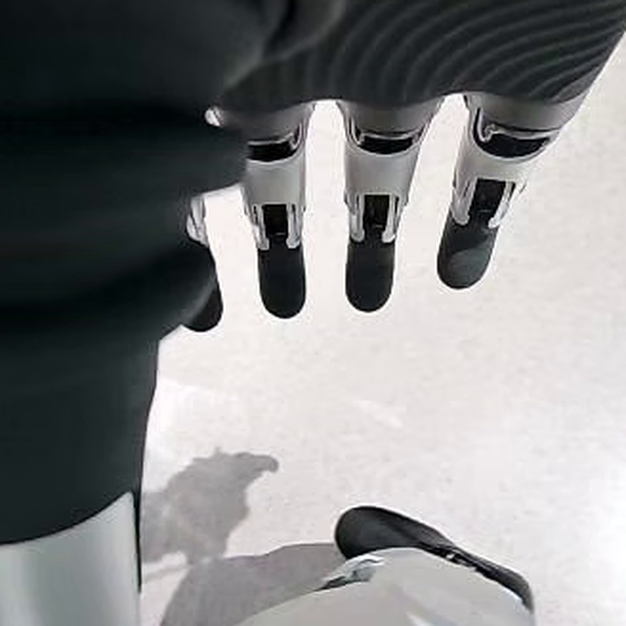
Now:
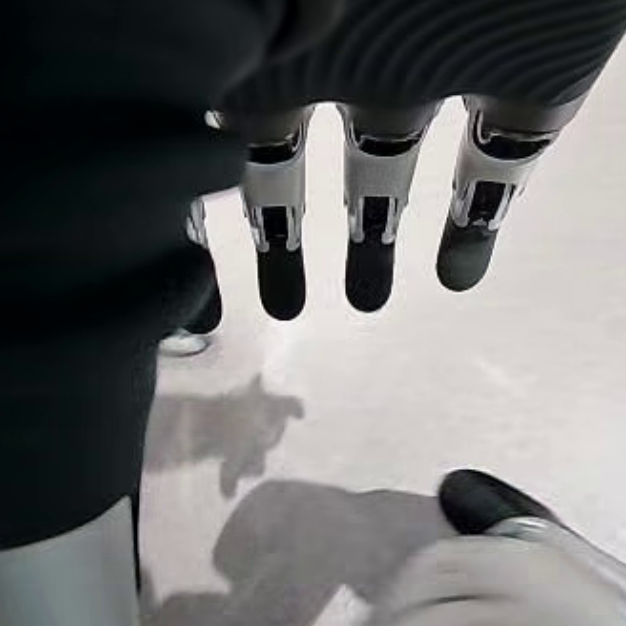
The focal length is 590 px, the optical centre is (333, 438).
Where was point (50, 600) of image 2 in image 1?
on the gripper
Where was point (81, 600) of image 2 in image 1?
on the gripper
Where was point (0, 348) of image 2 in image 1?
on the gripper
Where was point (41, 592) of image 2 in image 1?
on the gripper
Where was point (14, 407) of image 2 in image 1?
on the gripper
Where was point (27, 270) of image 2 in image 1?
on the gripper
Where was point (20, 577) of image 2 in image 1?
on the gripper
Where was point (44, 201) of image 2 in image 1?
on the gripper
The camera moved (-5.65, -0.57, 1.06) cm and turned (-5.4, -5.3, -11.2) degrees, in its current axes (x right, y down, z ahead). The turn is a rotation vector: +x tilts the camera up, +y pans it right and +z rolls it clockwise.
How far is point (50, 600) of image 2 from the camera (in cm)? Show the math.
In image 1: it moves with the camera, so can't triangulate
Estimated depth: about 6.1 cm
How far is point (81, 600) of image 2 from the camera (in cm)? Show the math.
In image 1: it moves with the camera, so can't triangulate
Estimated depth: about 6.3 cm
